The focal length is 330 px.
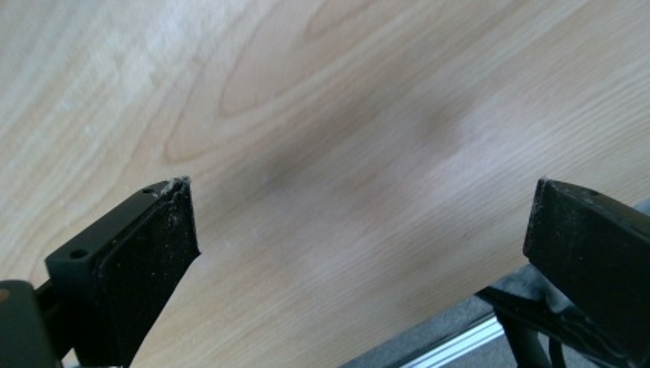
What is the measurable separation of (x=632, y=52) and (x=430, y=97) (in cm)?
6.3

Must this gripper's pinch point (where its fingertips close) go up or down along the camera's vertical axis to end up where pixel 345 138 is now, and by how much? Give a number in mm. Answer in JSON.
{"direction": "up", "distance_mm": 23}

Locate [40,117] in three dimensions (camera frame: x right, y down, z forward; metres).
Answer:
(-0.099, -0.023, 0.115)

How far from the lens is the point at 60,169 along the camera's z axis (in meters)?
0.123

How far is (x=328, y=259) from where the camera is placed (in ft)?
0.446

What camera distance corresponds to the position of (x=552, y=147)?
11.5cm

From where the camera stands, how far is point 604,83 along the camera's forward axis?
0.107 m

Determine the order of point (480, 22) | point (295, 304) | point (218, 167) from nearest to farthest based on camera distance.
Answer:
point (480, 22)
point (218, 167)
point (295, 304)

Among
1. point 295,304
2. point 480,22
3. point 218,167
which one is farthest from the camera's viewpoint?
point 295,304

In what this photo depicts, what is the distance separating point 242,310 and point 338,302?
0.141 ft

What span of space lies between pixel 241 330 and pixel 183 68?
0.381 ft

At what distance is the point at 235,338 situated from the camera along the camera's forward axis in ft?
0.515

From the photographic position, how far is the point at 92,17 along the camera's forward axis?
0.102m

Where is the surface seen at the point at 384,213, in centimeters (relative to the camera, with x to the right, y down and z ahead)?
(2.2, 1.1, 12.6)

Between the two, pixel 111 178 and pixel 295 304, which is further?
pixel 295 304

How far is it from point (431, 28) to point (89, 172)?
0.129m

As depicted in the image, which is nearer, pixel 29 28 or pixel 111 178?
pixel 29 28

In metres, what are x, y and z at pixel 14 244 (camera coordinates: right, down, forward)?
(-0.130, 0.025, 0.138)

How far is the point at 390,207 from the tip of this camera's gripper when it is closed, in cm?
1.9

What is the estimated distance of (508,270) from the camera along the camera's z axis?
0.448ft

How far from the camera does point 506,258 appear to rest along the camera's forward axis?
0.438 feet

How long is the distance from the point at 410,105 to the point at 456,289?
82 mm

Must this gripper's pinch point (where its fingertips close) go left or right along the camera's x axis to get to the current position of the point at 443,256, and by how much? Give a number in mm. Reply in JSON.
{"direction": "right", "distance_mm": 38}

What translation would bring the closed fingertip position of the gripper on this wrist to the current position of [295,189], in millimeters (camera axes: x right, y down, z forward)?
(-21, -6, 10)

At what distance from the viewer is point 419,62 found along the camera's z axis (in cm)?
10.5

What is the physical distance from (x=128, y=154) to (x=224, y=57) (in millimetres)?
51
